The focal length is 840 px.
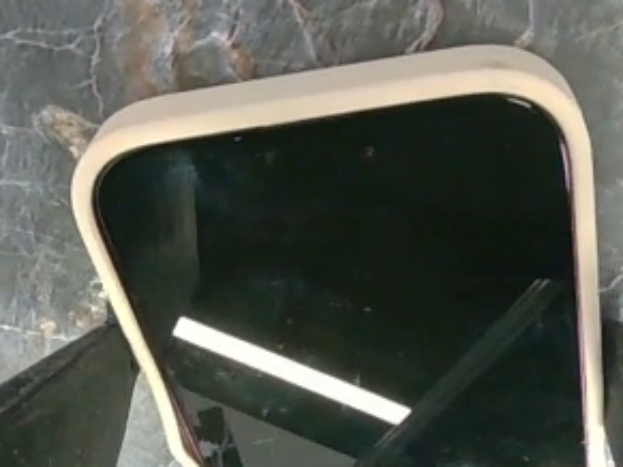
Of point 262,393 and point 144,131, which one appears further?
point 262,393

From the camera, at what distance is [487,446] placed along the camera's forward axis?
148mm

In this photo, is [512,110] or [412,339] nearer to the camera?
[512,110]

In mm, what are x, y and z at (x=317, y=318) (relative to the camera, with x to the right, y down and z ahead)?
(1, 14, 135)

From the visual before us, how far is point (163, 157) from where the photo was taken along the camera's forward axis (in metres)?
0.123

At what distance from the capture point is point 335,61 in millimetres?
121

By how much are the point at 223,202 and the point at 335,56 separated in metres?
0.027

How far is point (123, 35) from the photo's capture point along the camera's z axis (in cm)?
12.1

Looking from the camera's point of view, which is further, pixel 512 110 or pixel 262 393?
pixel 262 393

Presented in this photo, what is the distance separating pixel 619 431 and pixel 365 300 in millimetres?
46

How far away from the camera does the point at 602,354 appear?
13.9cm

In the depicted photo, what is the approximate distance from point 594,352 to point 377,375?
36 mm

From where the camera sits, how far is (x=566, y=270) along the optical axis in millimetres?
127

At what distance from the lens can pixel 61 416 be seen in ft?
0.385

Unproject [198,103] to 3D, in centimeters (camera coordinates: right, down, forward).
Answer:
(-1.6, -1.9, 12.2)

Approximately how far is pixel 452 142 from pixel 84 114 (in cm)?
5.5

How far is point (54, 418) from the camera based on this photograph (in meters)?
0.115

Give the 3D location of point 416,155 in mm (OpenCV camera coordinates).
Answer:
(15, -11, 118)

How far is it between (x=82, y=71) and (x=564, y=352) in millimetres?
87

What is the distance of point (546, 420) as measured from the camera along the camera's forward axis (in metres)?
0.144
